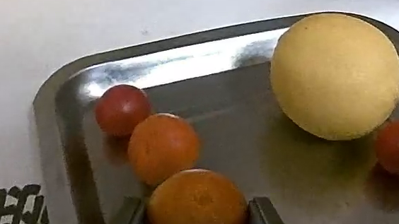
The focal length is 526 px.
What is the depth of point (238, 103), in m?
0.26
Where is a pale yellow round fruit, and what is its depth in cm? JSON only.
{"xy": [336, 76], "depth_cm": 21.1}
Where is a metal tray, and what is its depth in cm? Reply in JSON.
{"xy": [286, 183], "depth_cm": 21.7}
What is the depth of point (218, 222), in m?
0.14
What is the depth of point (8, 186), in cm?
21.9
